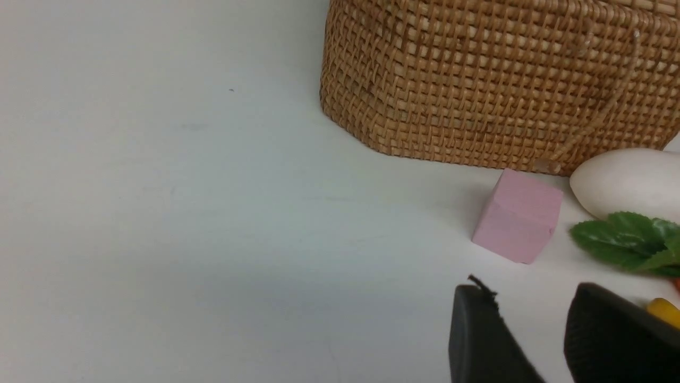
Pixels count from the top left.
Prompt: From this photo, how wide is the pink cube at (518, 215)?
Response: Close to 3.5cm.

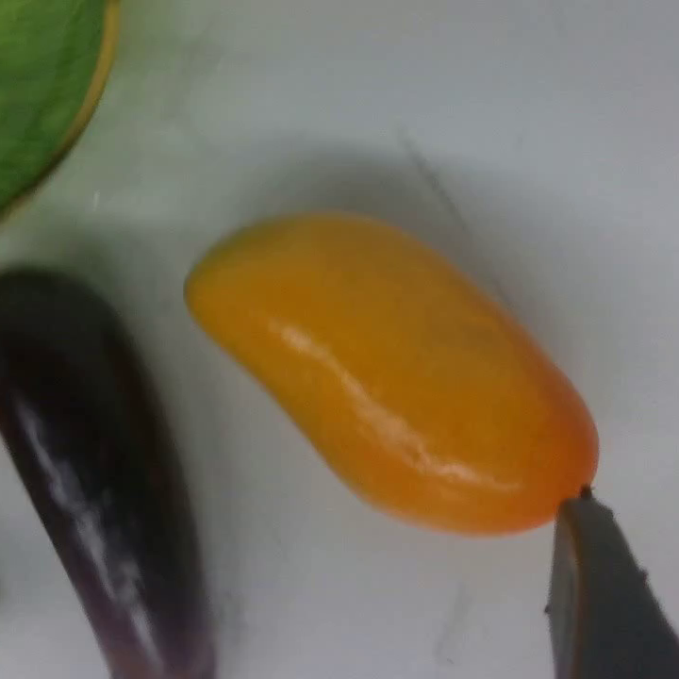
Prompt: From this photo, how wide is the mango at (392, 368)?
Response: Close to 6.3cm.

